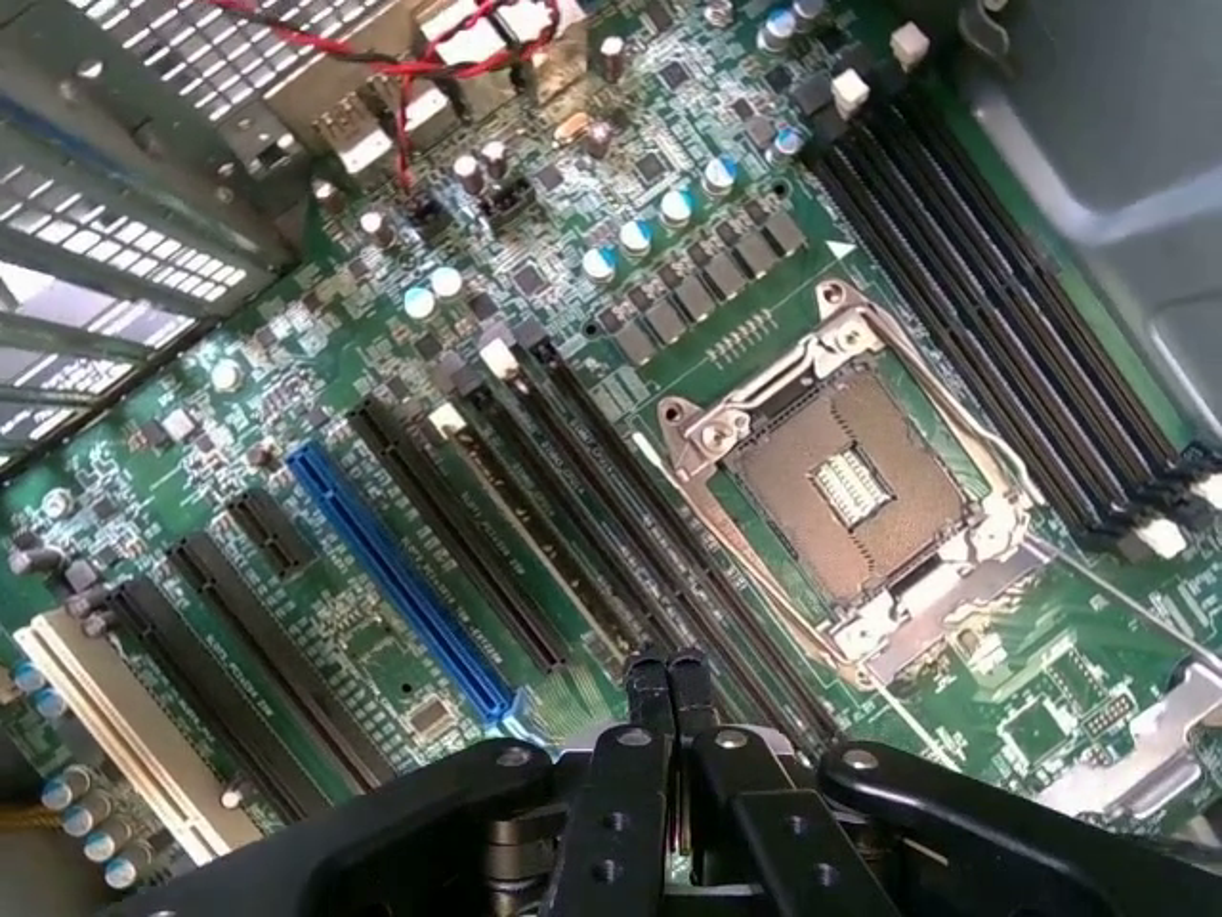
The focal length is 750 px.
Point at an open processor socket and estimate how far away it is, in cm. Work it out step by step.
Location: (860, 480)
Edge pixels: (763, 371), (958, 612)
Span in pixels = √((958 − 763)² + (612 − 371)²) = 310 px
True span ≈ 8.5 cm
Distance = focal length × true span ÷ span in pixels = 750 × 8.5 ÷ 310 = 20.6 cm
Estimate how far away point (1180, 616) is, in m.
0.218
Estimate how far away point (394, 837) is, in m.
0.084
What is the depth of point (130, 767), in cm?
19.3
